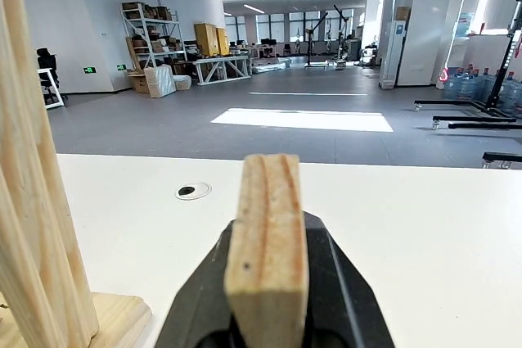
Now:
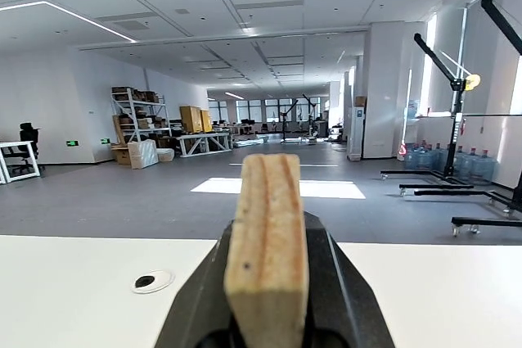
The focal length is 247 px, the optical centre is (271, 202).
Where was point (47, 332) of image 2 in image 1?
[117, 223]
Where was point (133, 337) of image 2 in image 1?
[185, 228]
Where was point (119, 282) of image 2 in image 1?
[165, 190]
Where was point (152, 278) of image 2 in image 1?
[192, 189]
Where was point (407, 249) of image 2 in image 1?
[426, 170]
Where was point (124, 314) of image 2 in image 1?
[175, 213]
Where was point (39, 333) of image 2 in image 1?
[111, 224]
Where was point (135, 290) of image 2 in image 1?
[179, 197]
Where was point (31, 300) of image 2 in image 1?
[97, 202]
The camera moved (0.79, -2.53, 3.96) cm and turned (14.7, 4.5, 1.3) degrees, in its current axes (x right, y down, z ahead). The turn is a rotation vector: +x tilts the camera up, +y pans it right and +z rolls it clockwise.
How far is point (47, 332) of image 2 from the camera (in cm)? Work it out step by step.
Match in image 1: (117, 223)
Lens distortion: small
Corrected for the turn = (117, 223) rotated by (-14.7, -4.5, -1.3) degrees = (79, 297)
Disparity in y = 297 - 332 = -35 px
Pixels from centre = 297 - 202 = 95 px
Depth = (focal length · move down - pixels from centre · move ahead) / disparity = (247 · (-2.53) - 95 · 3.96) / (-35) = (-624.91 - 376.2) / (-35) = -1001.11 / (-35) = 28.6 cm
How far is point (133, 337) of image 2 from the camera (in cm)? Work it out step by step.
Match in image 1: (185, 228)
Lens distortion: small
Corrected for the turn = (185, 228) rotated by (-14.7, -4.5, -1.3) degrees = (157, 300)
Disparity in y = 300 - 337 = -37 px
Pixels from centre = 300 - 202 = 98 px
Depth = (focal length · move down - pixels from centre · move ahead) / disparity = (247 · (-2.53) - 98 · 3.96) / (-37) = (-624.91 - 388.08) / (-37) = -1012.99 / (-37) = 27.4 cm
